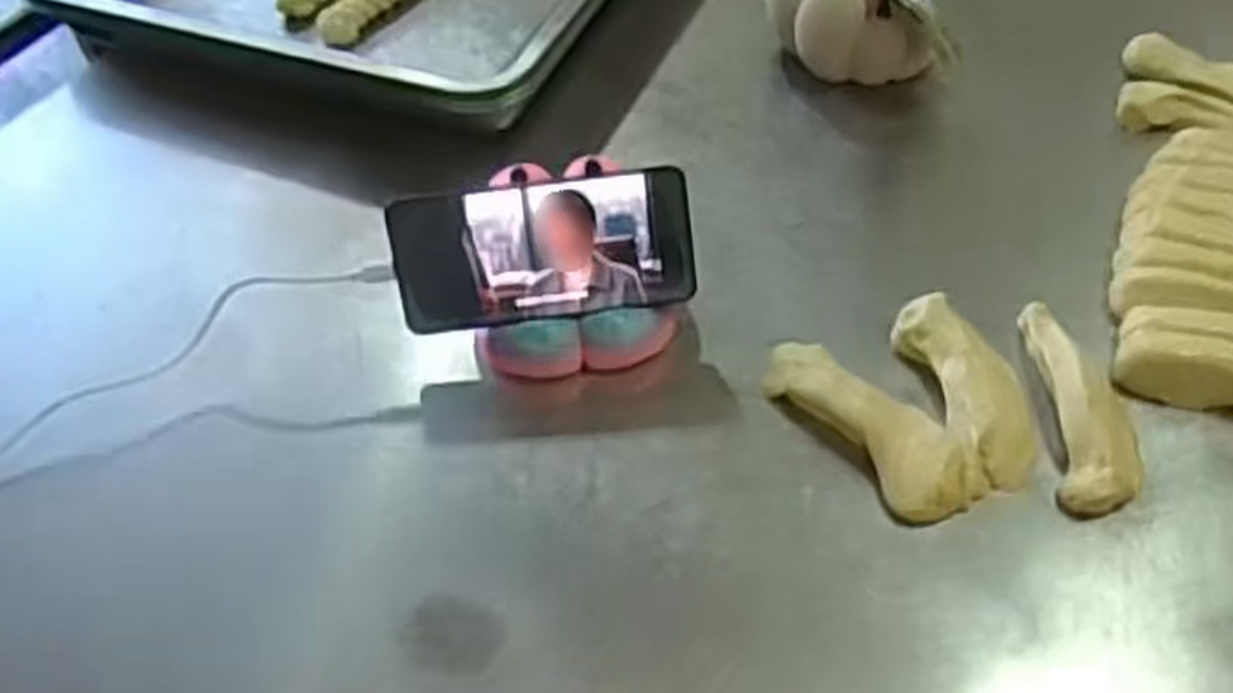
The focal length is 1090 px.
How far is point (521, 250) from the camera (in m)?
0.606
